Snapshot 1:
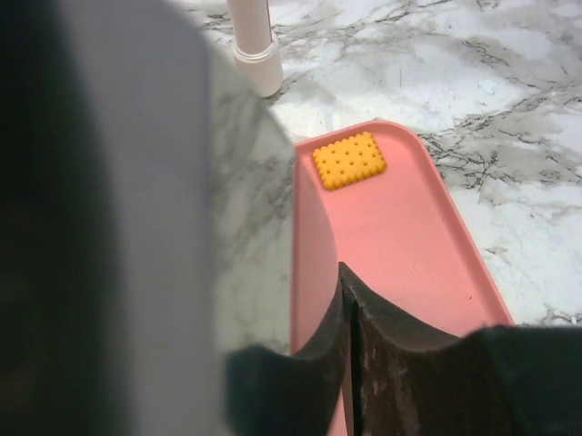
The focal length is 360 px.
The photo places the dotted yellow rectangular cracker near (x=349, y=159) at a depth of 0.256 m.
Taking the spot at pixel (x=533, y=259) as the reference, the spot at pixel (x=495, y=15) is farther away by 0.066 m.
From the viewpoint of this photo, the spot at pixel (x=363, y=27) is 0.308 m away.
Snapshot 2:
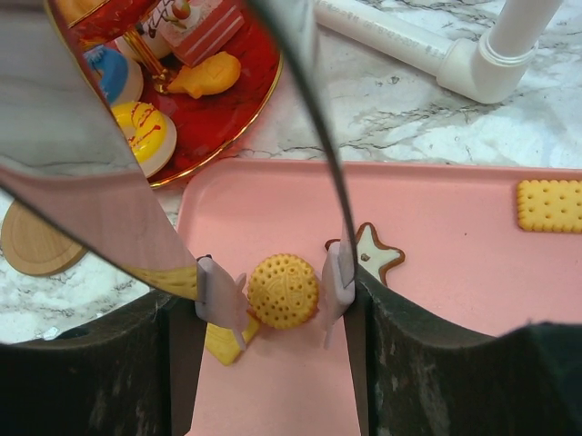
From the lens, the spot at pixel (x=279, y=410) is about 0.220 m away.
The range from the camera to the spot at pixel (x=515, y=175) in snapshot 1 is 0.256 m.
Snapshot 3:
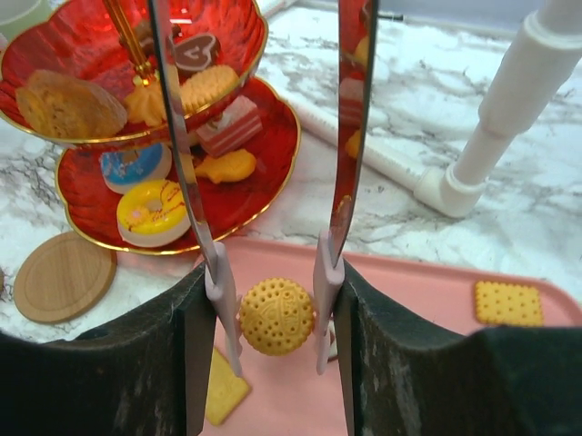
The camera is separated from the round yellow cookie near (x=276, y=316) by 0.218 m.
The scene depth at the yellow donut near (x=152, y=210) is 0.306 m.
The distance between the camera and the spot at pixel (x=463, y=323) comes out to 0.272 m.
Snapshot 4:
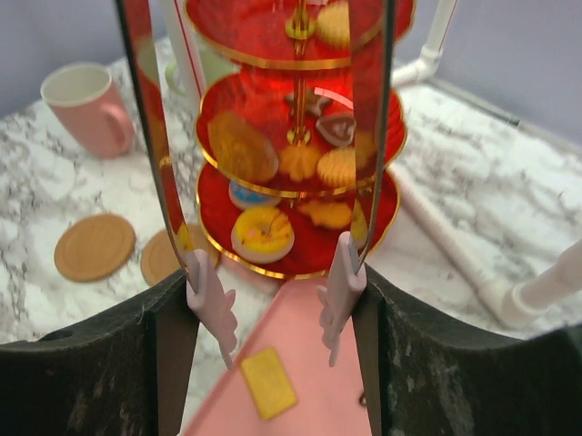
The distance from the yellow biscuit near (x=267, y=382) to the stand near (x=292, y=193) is 0.179 m.
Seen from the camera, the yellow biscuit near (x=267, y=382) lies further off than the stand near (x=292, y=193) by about 0.047 m.
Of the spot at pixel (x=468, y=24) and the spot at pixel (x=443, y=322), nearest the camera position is the spot at pixel (x=443, y=322).
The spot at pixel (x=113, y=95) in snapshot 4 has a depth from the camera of 0.436 m.
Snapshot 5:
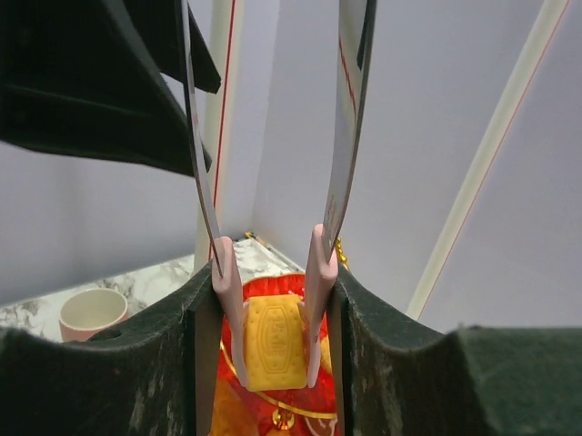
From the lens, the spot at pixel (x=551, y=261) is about 0.477 m away.
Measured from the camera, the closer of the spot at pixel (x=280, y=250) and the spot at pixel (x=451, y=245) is the spot at pixel (x=451, y=245).
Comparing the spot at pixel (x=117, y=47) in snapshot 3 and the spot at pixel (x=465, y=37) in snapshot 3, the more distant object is the spot at pixel (x=465, y=37) in snapshot 3.
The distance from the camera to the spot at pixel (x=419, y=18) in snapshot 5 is 0.541 m.
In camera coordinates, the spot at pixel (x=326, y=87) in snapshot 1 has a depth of 0.290 m.
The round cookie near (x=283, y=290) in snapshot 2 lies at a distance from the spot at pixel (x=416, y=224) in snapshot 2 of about 0.099 m.
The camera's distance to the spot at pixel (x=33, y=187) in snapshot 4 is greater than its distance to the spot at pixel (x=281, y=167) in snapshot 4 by 0.145 m.
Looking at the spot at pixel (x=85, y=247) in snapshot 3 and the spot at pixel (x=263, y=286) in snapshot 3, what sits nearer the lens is the spot at pixel (x=263, y=286) in snapshot 3.
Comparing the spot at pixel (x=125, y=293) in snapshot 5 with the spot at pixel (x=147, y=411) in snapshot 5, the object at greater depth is the spot at pixel (x=125, y=293) in snapshot 5.
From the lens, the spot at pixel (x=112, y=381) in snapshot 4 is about 0.069 m away.
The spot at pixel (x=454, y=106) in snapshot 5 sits 0.530 m from the camera.
